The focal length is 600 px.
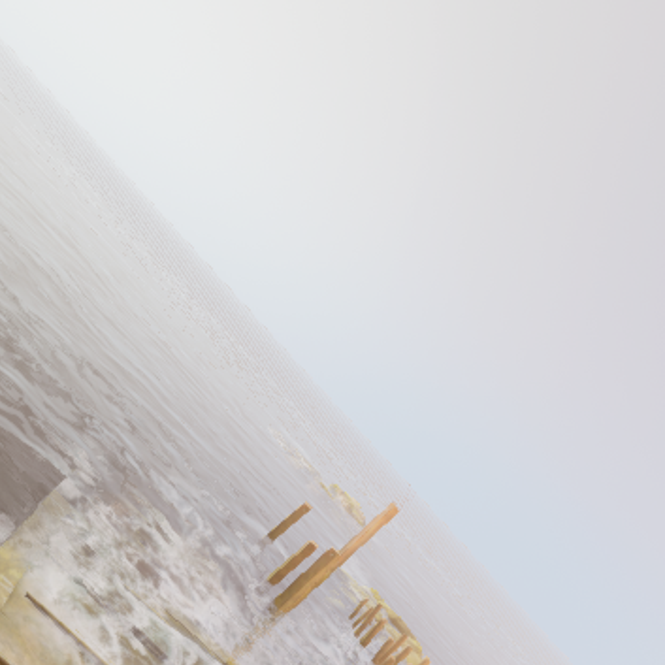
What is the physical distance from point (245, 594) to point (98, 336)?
16.8 m

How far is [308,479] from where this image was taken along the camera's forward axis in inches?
2111

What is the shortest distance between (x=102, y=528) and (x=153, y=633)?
330 centimetres

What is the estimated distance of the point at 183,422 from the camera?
3322cm

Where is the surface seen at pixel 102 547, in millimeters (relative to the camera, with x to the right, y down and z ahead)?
(-5283, 4945, 13964)

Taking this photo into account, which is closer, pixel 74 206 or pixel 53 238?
pixel 53 238

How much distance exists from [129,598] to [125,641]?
1.52 metres

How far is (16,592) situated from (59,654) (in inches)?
49.1

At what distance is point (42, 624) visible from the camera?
10.0m

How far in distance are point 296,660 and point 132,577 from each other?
30.9 feet

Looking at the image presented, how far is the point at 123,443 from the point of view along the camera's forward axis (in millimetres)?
22829

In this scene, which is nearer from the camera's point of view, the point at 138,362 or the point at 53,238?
the point at 138,362

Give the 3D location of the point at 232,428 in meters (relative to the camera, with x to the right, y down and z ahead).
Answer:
(-7.33, 7.08, 44.48)

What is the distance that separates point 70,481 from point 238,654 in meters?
6.91

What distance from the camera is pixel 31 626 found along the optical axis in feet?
32.0

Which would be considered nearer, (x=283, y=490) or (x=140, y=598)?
(x=140, y=598)

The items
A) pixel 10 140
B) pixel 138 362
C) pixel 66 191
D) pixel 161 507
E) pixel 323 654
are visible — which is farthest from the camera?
pixel 66 191

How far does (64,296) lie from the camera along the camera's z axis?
1281 inches

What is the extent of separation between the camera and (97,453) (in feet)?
65.8

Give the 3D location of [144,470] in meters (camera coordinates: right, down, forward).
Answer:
(-7.00, 5.12, 22.53)

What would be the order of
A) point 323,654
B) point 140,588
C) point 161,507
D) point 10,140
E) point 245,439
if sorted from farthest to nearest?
point 10,140 → point 245,439 → point 323,654 → point 161,507 → point 140,588

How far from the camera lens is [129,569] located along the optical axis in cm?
1423

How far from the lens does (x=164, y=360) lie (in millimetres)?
42495
